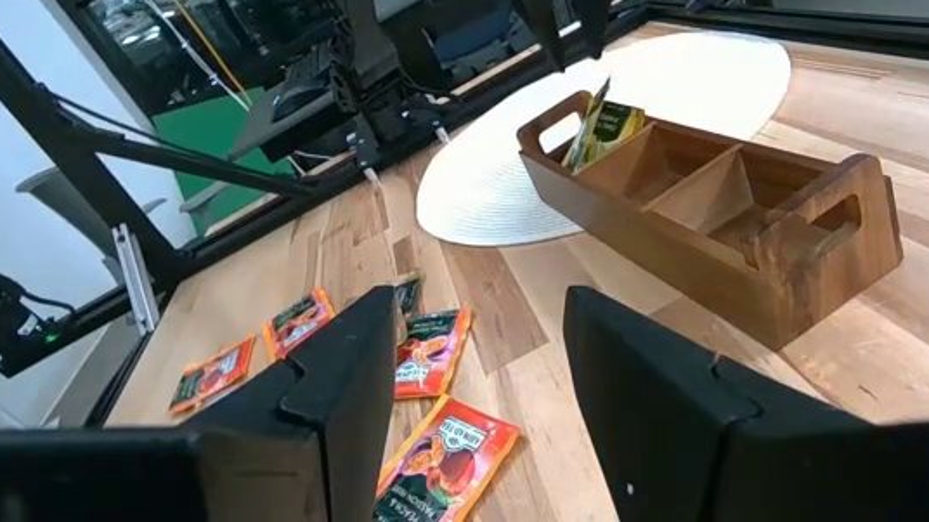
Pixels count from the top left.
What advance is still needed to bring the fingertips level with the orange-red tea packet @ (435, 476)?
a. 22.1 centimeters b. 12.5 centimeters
b
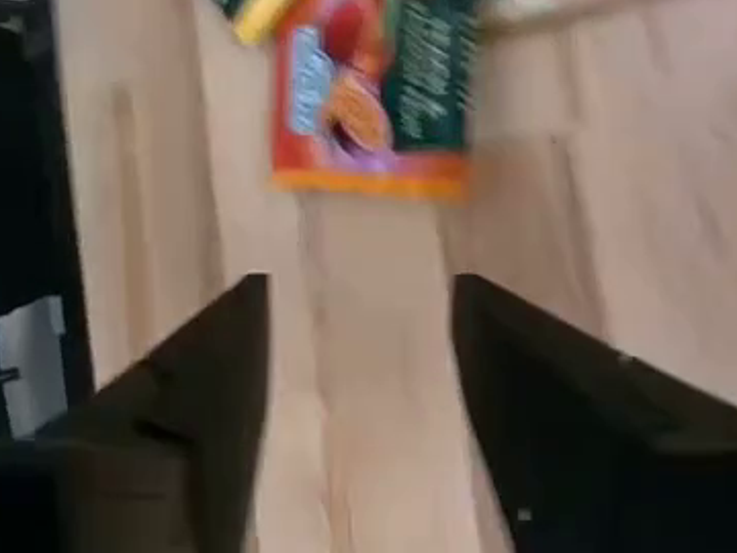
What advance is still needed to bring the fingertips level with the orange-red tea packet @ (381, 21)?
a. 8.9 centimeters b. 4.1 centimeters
a
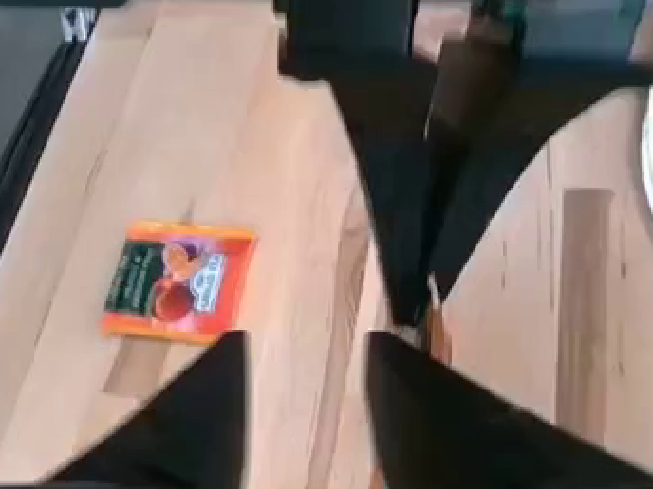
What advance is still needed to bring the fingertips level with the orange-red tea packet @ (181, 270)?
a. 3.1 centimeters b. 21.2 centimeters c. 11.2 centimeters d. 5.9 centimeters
b
